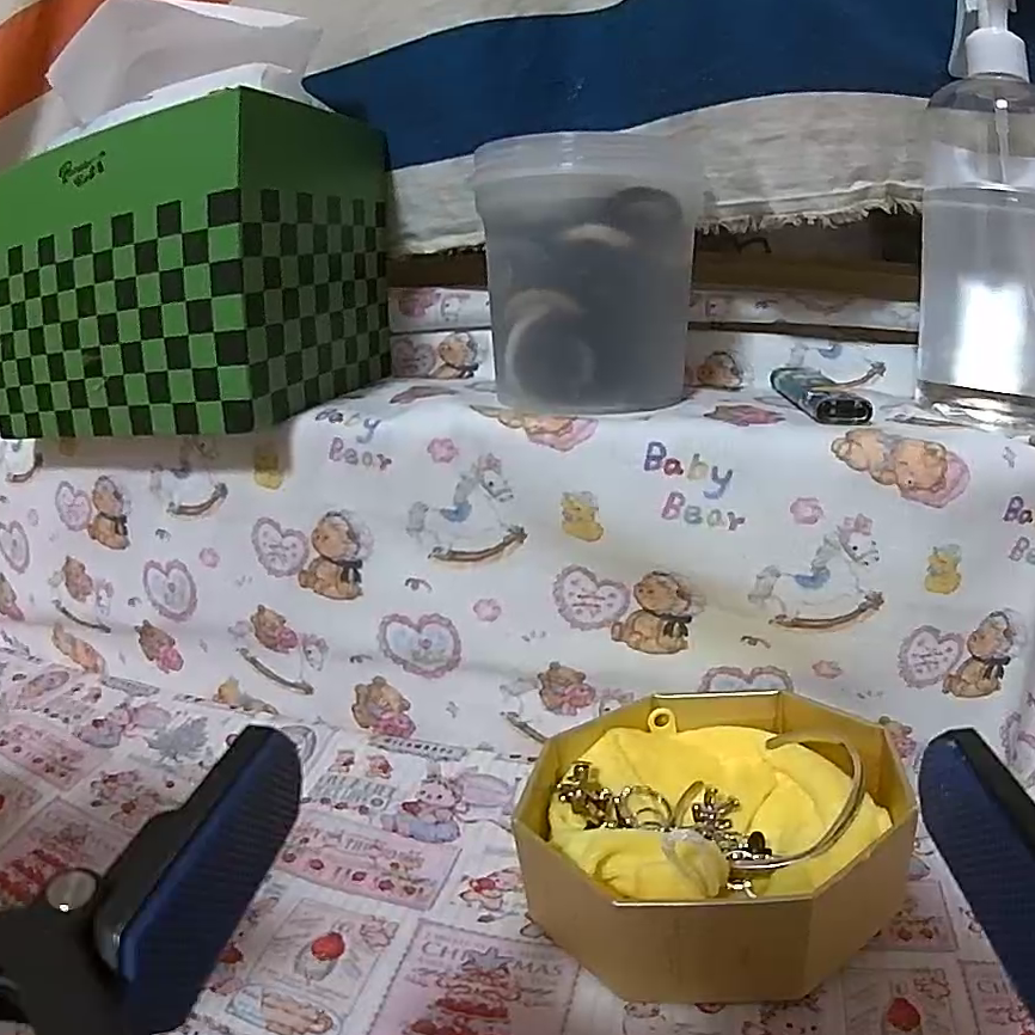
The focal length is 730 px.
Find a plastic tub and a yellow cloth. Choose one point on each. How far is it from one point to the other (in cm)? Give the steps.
Plastic tub: at (583, 276), depth ~ 25.3 cm
Yellow cloth: at (810, 790), depth ~ 23.1 cm
Offset in the image plane ~ 19.6 cm
Depth offset = 25.3 - 23.1 = 2.2 cm
Straight-line distance = sqrt(offset in the image plane**2 + depth offset**2) = sqrt(19.6**2 + 2.2**2) = 19.7 cm
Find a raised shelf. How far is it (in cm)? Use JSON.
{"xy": [954, 455], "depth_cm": 23.2}
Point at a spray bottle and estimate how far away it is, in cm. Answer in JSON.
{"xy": [1002, 216], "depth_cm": 24.6}
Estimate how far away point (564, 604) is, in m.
0.28
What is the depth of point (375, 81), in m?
0.30
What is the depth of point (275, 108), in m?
0.23
